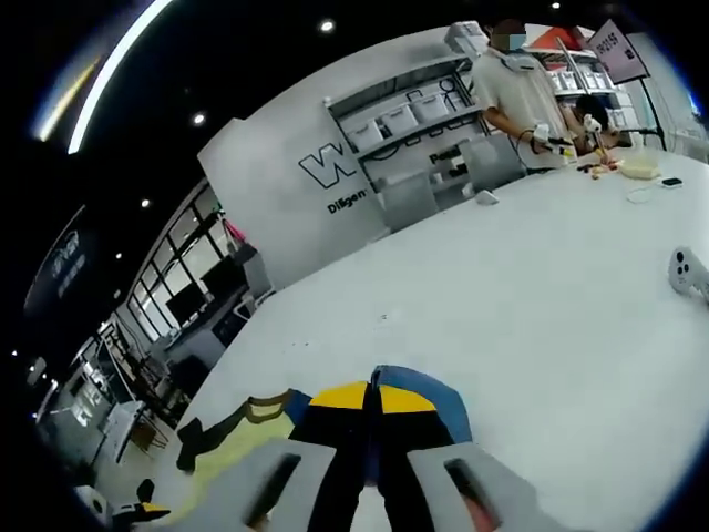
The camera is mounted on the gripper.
1. how far is pixel x=185, y=357 from pixel x=215, y=154 in real life
Round it. Write numbers in words.
Two hundred fifty centimetres
2. how far is pixel x=300, y=345 from pixel x=299, y=237 in real life
Round it. Write numbers in words.
Two hundred thirty-four centimetres
3. how far is pixel x=530, y=171 from pixel x=367, y=266 in real life
Round it. Write numbers in words.
Ninety-one centimetres
4. what is distance of pixel x=300, y=345 to the camera
Round it. Write numbers in words.
Fifty-four centimetres
